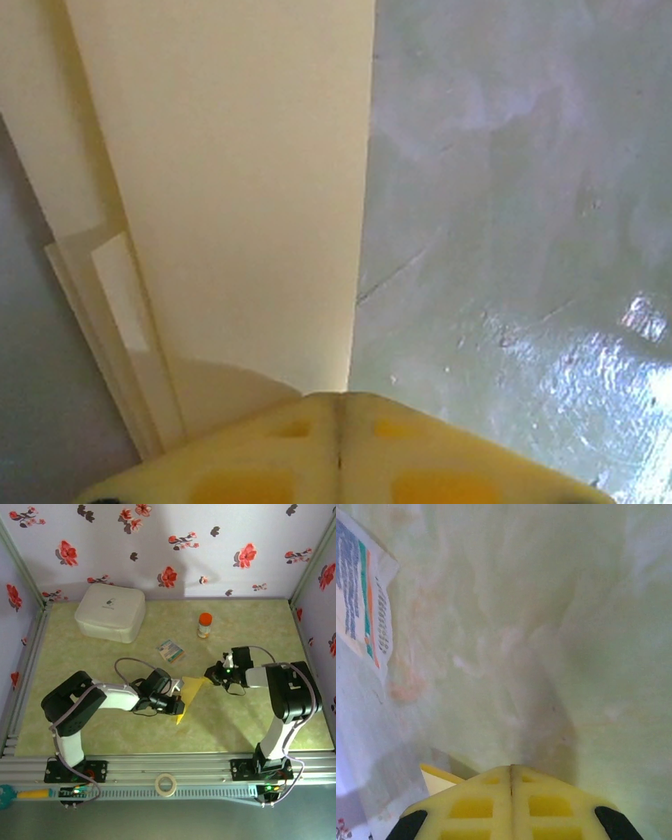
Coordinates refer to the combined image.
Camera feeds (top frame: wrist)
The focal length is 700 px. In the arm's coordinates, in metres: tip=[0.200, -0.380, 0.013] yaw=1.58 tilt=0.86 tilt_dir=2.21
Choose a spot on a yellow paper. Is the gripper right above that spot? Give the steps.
Yellow paper: at (225, 63)
Going straight down, the gripper lands at: (339, 387)
Gap right in the picture: about -0.021 m
Gap up in the picture: about 0.042 m
Picture right, in the arm's axes = (cos(yaw), sin(yaw)) = (cos(1.58), sin(1.58)) = (-0.009, 1.000)
Picture up, in the arm's axes = (-sin(yaw), cos(yaw)) = (-1.000, -0.009)
Move = gap right * picture right + gap up * picture up = -0.021 * (-0.009, 1.000) + 0.042 * (-1.000, -0.009) = (-0.042, -0.021) m
New position = tip + move = (0.200, -0.380) + (-0.042, -0.021) = (0.158, -0.401) m
Length of the move = sqrt((-0.042)^2 + (-0.021)^2) = 0.047 m
Lined up (within 0.02 m)? 0.047 >= 0.02, so no
